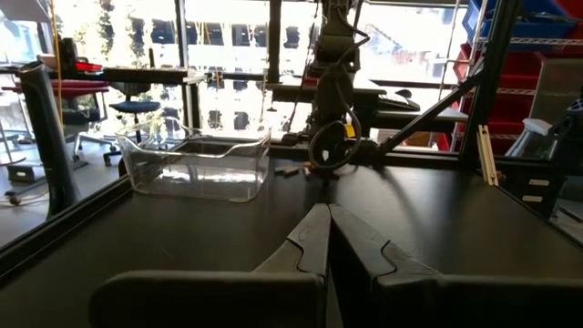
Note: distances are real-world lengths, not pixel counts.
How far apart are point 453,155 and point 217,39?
269.9cm

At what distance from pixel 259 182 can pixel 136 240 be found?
21.9 centimetres

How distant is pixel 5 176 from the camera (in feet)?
8.51

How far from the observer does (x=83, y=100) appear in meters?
2.92

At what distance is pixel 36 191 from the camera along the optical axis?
7.875ft

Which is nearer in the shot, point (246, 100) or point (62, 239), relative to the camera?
point (62, 239)

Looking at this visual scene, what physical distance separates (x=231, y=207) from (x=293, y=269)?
45.9cm

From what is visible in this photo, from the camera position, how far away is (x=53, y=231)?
0.40 metres

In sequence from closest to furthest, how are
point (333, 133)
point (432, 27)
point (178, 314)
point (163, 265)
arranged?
point (178, 314) < point (163, 265) < point (333, 133) < point (432, 27)

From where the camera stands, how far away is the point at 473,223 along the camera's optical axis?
490mm

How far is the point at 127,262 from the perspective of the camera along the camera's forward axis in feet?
1.19

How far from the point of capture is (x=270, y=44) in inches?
42.22

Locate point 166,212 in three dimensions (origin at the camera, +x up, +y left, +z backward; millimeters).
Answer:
(-74, 209, -479)

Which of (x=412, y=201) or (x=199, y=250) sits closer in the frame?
(x=199, y=250)

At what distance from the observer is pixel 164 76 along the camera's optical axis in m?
1.99

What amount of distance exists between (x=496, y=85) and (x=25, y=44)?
3783 millimetres

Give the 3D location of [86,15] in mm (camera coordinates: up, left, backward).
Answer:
(1426, 1953, -2746)

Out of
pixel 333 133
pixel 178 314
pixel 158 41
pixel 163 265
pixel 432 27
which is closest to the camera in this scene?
pixel 178 314

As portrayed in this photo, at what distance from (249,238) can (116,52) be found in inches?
128.12

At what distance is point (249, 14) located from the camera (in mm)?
2759

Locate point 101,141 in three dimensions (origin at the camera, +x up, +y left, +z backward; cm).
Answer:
(26.9, 201.3, -305.3)

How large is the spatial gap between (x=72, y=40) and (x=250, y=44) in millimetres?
1429

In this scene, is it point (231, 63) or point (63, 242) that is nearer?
point (63, 242)
